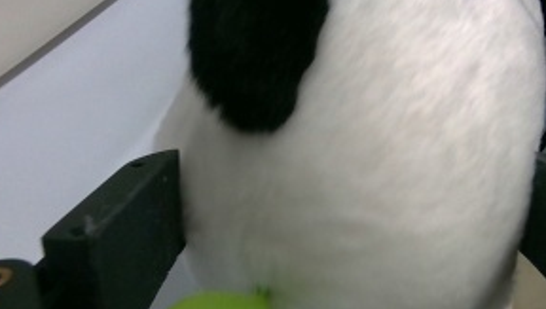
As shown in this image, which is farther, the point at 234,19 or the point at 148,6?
the point at 148,6

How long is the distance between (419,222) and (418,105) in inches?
0.85

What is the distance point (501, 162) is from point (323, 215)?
0.04 meters

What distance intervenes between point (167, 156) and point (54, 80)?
0.649 feet

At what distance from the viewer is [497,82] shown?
75 millimetres

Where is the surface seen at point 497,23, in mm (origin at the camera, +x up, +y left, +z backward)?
(26, -44, -76)

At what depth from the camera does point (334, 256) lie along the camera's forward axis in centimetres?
7.8

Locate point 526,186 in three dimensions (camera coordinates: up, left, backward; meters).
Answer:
(-0.007, -0.054, -0.083)

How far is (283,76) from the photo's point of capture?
7.5 centimetres

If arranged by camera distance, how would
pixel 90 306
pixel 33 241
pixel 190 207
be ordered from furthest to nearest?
pixel 33 241, pixel 190 207, pixel 90 306

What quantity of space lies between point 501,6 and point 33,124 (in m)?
0.24

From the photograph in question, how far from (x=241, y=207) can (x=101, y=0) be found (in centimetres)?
26.1

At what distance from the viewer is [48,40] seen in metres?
0.27

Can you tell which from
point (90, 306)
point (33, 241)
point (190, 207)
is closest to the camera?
point (90, 306)

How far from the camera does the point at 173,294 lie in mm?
198

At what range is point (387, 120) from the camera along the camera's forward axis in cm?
7.3

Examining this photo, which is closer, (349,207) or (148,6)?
(349,207)

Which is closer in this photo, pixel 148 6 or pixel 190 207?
pixel 190 207

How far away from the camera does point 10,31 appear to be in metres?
0.24

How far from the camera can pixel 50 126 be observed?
24.0cm

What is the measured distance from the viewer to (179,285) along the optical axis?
0.20 metres

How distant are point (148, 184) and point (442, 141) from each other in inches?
2.31

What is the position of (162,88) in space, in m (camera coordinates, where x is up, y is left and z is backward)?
(0.042, 0.069, -0.267)
